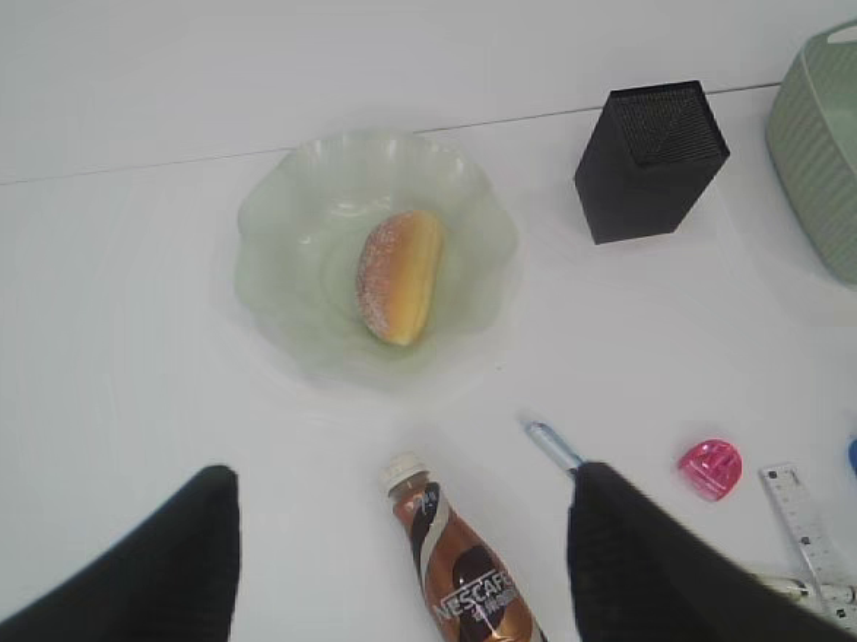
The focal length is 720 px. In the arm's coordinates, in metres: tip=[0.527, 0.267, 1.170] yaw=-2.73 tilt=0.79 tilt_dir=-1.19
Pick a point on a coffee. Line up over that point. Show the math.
Coffee: pixel (472, 593)
Spot straight below the gripper: (377, 617)
Offset right in the image ≈ 0.059 m
Offset up in the image ≈ 0.012 m
Image right, in the arm's axes = (cos(yaw), sin(yaw)) = (cos(-2.73), sin(-2.73)) = (-0.916, -0.400)
Image up, in the arm's axes = (-sin(yaw), cos(yaw)) = (0.400, -0.916)
Move = offset right × image right + offset up × image up = 0.059 × (-0.916, -0.400) + 0.012 × (0.400, -0.916) = (-0.049, -0.035) m
Goal = tip + move = (0.527, 0.267) + (-0.049, -0.035) = (0.478, 0.232) m
Distance to move = √((-0.049)² + (-0.035)²) = 0.060 m
Lined up to begin with (within 0.02 m)? 0.060 ≥ 0.02, so no
